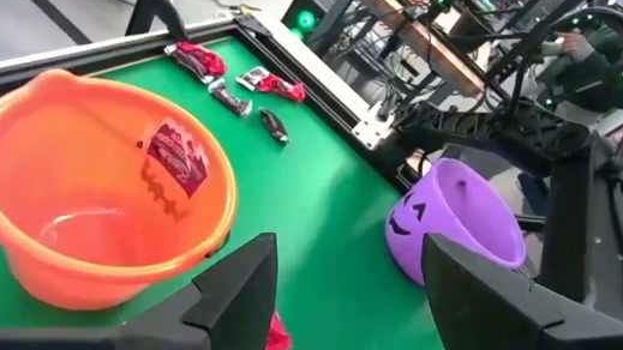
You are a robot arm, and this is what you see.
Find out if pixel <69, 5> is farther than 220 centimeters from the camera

No.

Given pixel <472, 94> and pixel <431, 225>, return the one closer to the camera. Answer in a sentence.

Pixel <431, 225> is closer.

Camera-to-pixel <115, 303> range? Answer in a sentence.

The camera is 32 centimeters from pixel <115, 303>.

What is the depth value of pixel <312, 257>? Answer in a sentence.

It's 49 centimeters away.

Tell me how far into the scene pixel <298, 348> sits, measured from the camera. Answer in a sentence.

It's 40 centimeters away.

